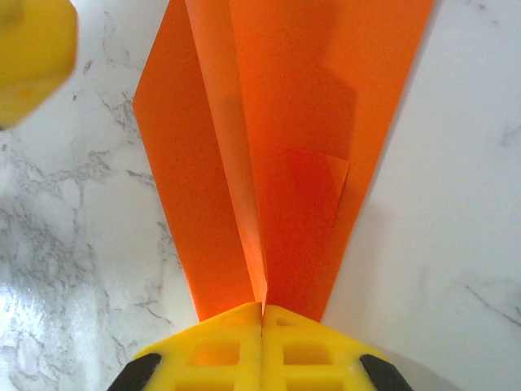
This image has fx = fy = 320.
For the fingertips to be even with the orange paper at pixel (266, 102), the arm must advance 0.038 m.
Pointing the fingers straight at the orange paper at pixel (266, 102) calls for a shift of 0.001 m to the right and 0.057 m up.
